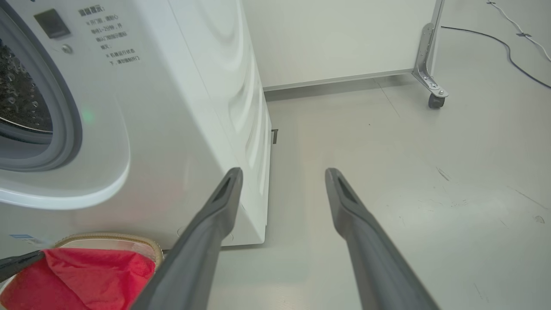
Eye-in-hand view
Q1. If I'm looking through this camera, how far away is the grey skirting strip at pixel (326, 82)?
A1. 784 millimeters.

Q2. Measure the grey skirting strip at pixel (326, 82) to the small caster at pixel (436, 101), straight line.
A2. 356 millimeters.

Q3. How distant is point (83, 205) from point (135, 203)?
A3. 91 millimeters.

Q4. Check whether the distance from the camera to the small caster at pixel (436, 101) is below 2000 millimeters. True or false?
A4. True.

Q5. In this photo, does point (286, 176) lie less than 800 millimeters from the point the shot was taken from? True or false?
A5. True.

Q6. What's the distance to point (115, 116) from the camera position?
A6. 220 millimeters.

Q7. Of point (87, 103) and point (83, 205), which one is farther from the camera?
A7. Point (83, 205).

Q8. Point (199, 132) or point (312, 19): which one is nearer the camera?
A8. Point (199, 132).

